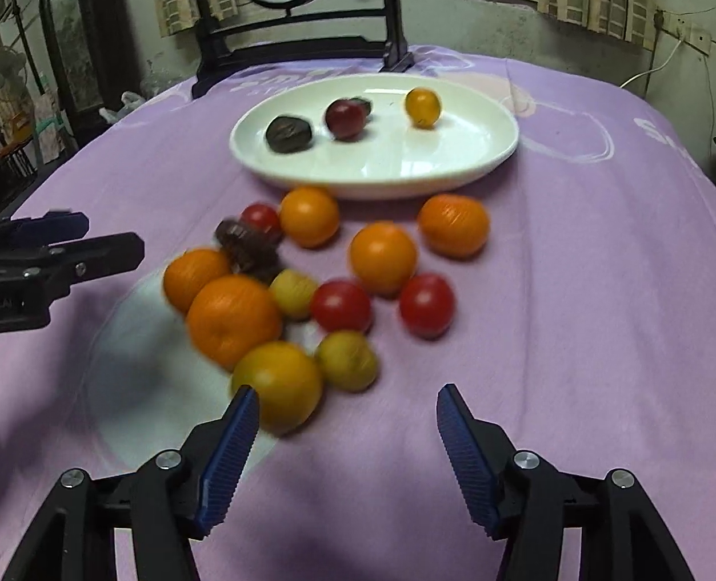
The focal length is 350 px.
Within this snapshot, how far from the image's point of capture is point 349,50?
17.63 inches

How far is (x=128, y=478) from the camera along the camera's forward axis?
66 millimetres

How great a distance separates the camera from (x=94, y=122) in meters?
1.23

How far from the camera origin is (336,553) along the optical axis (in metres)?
0.11

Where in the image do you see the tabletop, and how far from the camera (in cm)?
(605, 283), 18.0 cm

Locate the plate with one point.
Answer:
(462, 164)

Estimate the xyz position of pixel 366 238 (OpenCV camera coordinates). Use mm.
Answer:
(4, -27, 181)

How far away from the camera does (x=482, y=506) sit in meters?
0.07

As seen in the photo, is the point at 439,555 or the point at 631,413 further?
the point at 631,413

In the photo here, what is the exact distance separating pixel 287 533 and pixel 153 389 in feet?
0.35

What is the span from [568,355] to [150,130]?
1.822ft

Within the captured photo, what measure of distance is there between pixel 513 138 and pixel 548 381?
19.0cm

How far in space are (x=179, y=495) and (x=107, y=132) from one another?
2.054 ft

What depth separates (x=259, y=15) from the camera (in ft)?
3.07

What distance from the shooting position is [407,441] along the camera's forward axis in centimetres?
14.1

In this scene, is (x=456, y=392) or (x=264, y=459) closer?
(x=456, y=392)

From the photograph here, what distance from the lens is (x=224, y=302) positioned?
0.489 feet

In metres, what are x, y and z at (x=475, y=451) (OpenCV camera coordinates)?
(0.030, 0.041, 0.079)

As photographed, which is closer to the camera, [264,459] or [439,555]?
[439,555]
